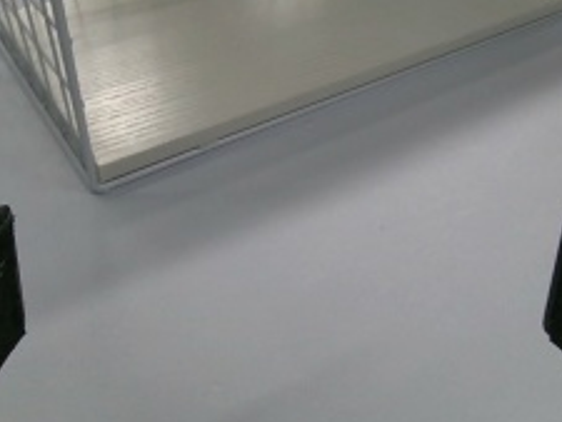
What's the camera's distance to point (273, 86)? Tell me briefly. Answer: I'd say 273 mm.
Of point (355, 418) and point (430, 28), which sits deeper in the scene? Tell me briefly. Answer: It would be point (430, 28).
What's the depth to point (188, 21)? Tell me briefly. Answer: Point (188, 21) sits about 311 mm away.
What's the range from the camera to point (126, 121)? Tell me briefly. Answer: The depth is 245 mm.
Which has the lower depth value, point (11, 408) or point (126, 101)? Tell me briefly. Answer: It's point (11, 408).
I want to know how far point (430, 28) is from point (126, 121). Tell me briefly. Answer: Estimated: 188 mm.
